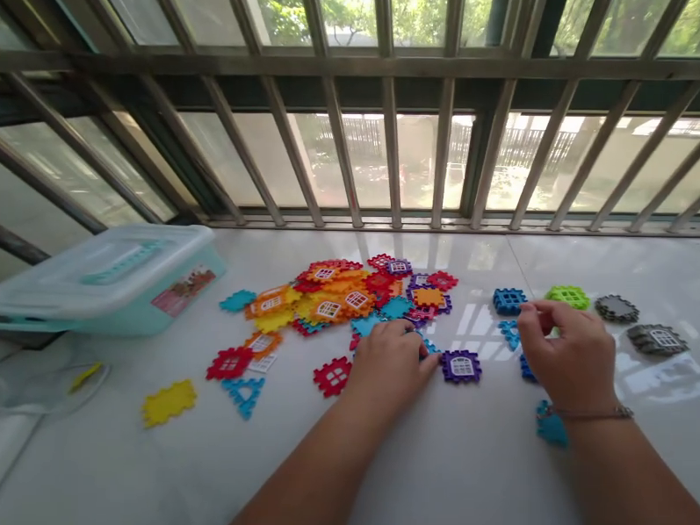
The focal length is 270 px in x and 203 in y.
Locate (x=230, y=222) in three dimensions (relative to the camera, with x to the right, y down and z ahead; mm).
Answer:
(-292, -137, 785)

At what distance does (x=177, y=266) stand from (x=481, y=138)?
0.632m

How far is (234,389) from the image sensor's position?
1.412 ft

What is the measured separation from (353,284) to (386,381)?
0.236 m

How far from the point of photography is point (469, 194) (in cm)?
59.8

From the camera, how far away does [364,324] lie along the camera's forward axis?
1.529 feet

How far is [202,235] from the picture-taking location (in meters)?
0.566

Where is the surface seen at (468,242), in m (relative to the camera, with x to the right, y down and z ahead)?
(0.348, -0.078, 0.751)

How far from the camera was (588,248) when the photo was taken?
599 millimetres

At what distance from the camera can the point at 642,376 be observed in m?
1.000

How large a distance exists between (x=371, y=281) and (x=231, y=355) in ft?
0.841

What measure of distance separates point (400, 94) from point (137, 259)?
25.19 inches

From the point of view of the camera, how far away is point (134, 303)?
1.558 ft

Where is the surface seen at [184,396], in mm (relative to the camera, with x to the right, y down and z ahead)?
(-207, 230, 440)

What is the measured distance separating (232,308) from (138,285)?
13.4 centimetres

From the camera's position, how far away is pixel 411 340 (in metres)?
0.356

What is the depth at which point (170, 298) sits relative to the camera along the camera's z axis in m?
0.537
